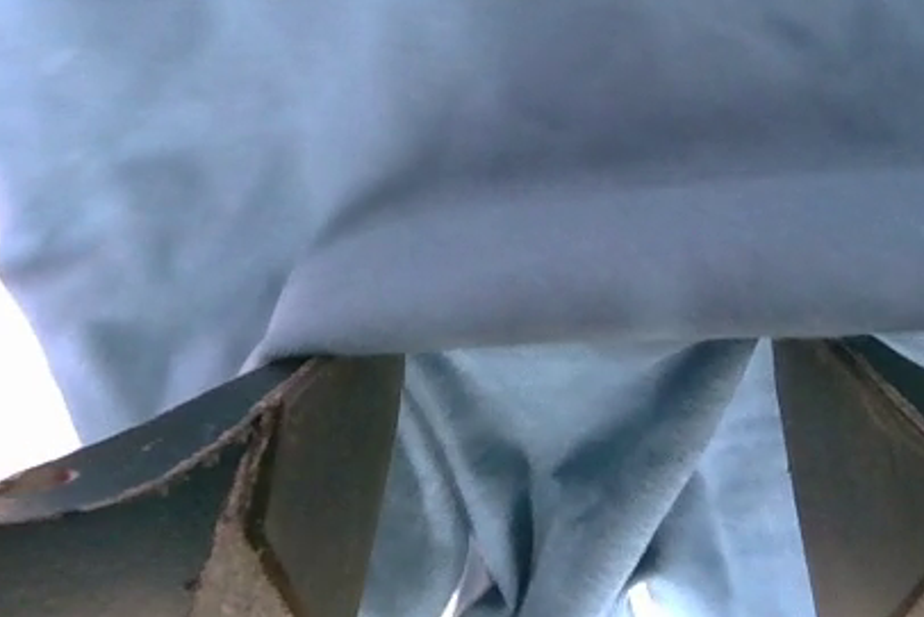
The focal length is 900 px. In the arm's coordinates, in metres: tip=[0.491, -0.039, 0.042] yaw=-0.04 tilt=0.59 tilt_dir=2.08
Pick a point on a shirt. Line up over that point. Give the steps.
Shirt: pixel (583, 53)
Where the gripper would land: (585, 304)
Error right in the image ≈ -0.001 m
Error up in the image ≈ 0.041 m
Image right, in the arm's axes = (cos(yaw), sin(yaw)) = (cos(-0.04), sin(-0.04)) = (0.999, -0.040)
Image up, in the arm's axes = (-sin(yaw), cos(yaw)) = (0.040, 0.999)
Move = error right × image right + error up × image up = -0.001 × (0.999, -0.040) + 0.041 × (0.040, 0.999) = (0.001, 0.041) m
Goal = tip + move = (0.491, -0.039) + (0.001, 0.041) = (0.492, 0.002) m
Distance to move = √(0.001² + 0.041²) = 0.041 m
Lined up to begin with (within 0.02 m)? 0.041 ≥ 0.02, so no
